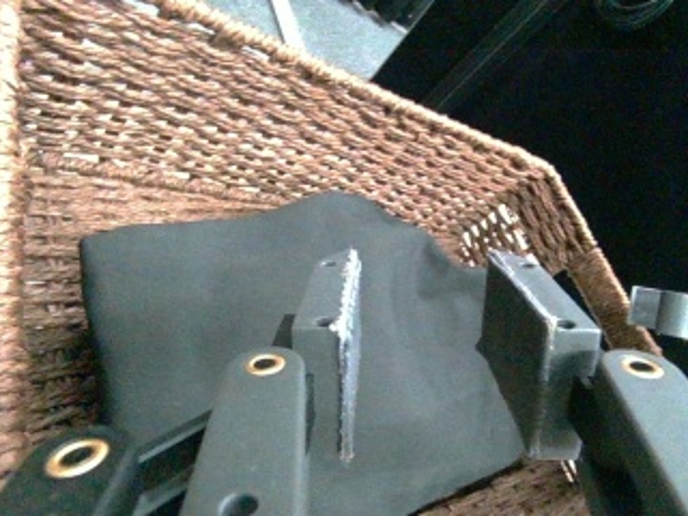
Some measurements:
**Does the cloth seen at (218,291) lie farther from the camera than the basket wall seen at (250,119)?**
No

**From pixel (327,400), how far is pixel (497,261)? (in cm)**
It's about 5.4 centimetres.

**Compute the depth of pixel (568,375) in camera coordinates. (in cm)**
7.6 centimetres or so.

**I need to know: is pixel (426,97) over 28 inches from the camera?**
Yes

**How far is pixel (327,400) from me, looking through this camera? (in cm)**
Its depth is about 7.8 centimetres.

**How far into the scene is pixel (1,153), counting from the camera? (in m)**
I'd say 0.120 metres.

